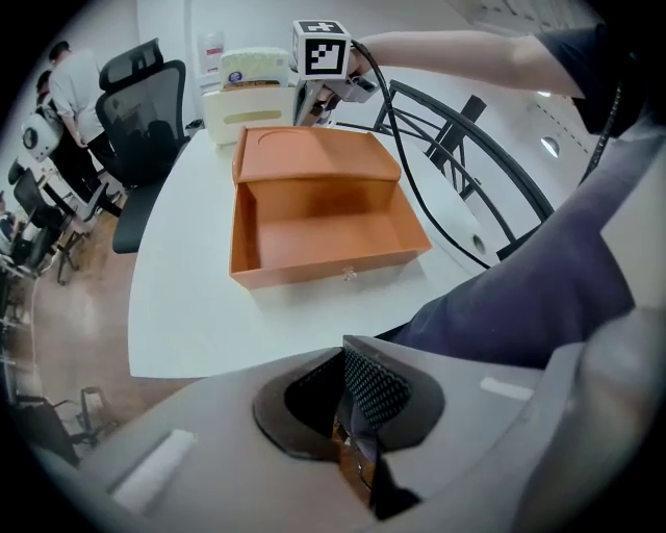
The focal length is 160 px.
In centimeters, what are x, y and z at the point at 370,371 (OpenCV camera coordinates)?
(1.9, 5.8, 7.5)

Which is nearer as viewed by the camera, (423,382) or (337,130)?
(423,382)

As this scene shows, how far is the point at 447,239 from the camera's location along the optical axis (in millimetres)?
320

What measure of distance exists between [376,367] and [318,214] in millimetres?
232

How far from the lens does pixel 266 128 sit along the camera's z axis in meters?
0.202

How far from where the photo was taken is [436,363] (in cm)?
6.2

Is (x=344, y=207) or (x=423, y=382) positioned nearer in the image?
(x=423, y=382)

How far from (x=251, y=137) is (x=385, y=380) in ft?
1.057

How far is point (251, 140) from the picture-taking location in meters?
0.186

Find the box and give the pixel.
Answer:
[323, 224]

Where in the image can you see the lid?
[312, 156]

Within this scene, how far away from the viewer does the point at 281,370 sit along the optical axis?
6.8 cm

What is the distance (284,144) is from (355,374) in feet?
0.952

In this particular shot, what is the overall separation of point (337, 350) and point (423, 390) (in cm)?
6.0

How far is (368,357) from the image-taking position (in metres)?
0.079

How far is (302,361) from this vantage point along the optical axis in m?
0.079

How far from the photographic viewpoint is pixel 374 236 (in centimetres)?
26.4

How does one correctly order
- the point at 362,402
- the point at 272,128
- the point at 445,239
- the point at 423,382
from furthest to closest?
the point at 445,239 → the point at 272,128 → the point at 362,402 → the point at 423,382

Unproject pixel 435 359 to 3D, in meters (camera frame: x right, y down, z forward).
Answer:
(0.052, 0.049, 0.066)
